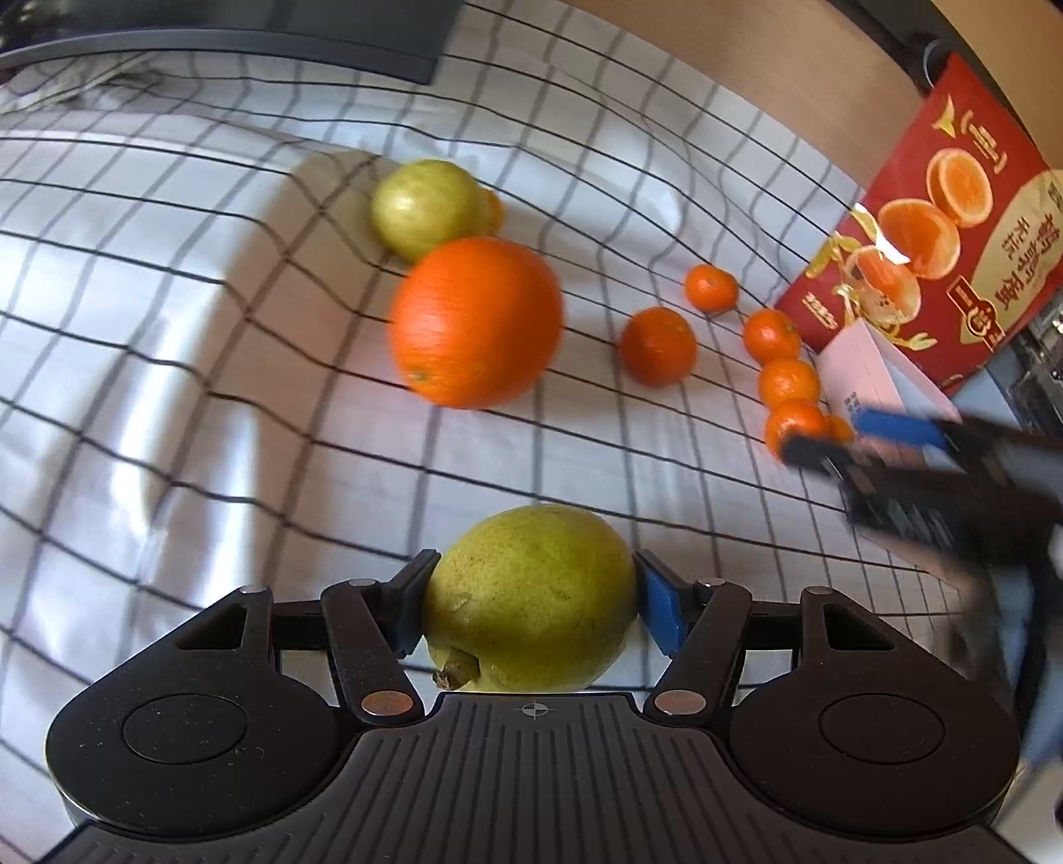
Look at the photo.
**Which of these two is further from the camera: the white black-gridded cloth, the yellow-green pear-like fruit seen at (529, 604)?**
white black-gridded cloth

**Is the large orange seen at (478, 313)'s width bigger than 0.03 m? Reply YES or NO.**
YES

